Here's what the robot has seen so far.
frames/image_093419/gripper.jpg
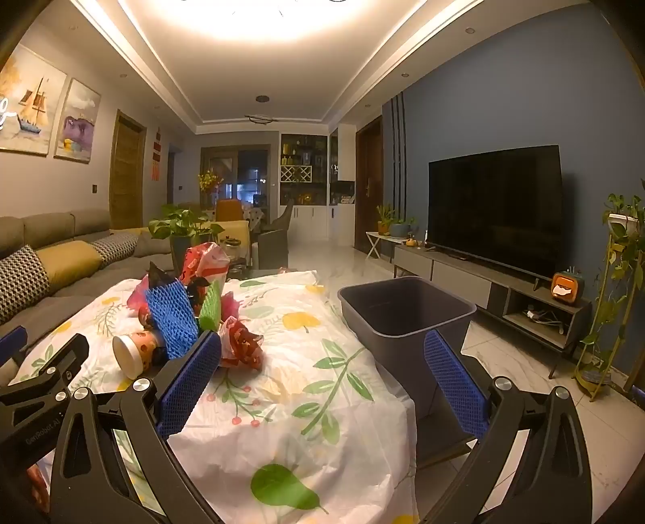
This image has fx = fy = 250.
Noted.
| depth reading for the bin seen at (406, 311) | 0.59 metres |
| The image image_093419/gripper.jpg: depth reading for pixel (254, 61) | 2.19 metres |
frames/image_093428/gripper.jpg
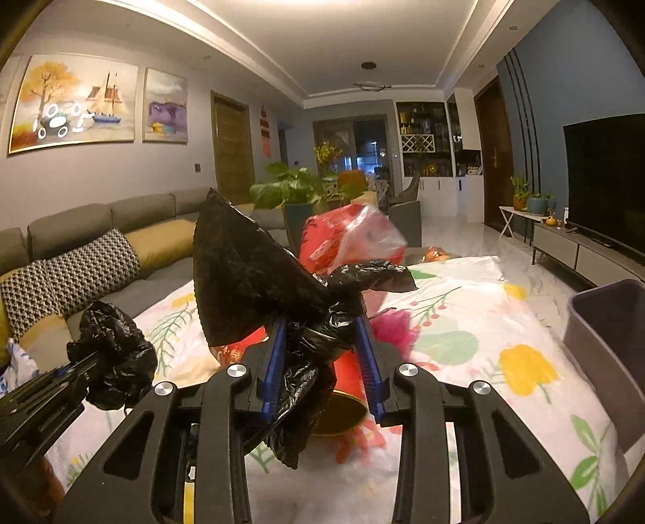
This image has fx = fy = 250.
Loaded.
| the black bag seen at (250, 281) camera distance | 0.12 metres |
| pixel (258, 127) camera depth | 3.41 metres |
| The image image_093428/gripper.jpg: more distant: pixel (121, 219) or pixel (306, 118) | Pixel (306, 118) |
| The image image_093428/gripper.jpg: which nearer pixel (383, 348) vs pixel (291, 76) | Pixel (383, 348) |
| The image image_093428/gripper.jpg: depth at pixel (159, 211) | 1.62 metres |
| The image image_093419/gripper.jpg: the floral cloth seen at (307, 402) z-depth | 0.28 metres |
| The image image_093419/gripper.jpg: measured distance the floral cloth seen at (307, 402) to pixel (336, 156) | 4.97 metres |
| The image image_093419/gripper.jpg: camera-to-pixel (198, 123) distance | 3.99 metres |
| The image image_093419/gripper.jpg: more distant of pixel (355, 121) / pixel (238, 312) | Pixel (355, 121) |
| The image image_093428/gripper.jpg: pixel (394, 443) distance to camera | 0.15 metres |
